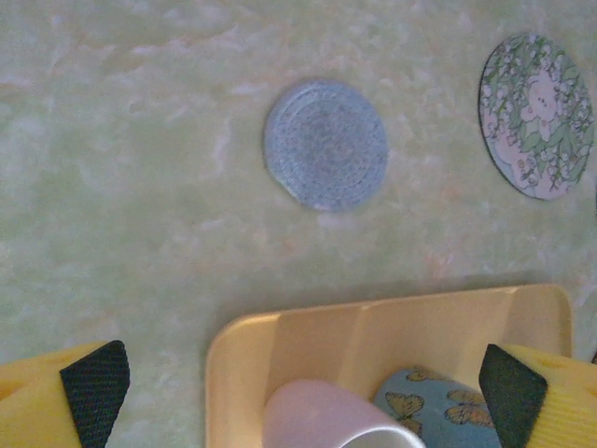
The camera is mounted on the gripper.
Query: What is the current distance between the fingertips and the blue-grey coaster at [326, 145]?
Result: The gap from the gripper tips to the blue-grey coaster at [326, 145] is around 21.8 cm.
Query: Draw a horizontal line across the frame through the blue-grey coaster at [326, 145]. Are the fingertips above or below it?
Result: The fingertips appear below the blue-grey coaster at [326, 145] in the frame.
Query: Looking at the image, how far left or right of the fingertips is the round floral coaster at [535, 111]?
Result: Relative to the jaws, the side-to-side position of the round floral coaster at [535, 111] is 25.0 cm right.
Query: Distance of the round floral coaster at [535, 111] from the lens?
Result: From where the picture was taken, the round floral coaster at [535, 111] is about 39.4 cm away.
